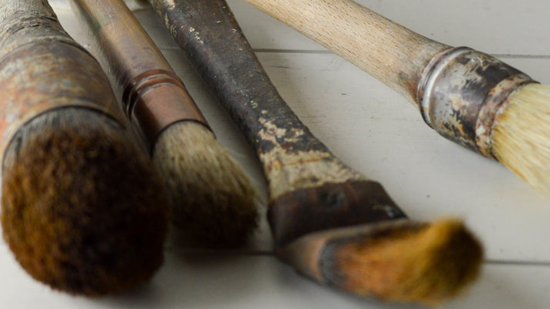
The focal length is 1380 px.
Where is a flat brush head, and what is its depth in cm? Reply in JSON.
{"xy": [391, 260], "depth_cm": 34.7}
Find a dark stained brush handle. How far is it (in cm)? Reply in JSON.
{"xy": [258, 108], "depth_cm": 43.6}
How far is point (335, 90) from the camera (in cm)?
48.0
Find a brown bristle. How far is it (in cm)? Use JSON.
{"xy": [83, 203], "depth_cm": 35.4}
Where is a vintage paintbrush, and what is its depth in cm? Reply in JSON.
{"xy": [375, 43], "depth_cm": 44.6}
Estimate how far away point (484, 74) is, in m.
0.42
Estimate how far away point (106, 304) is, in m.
0.38
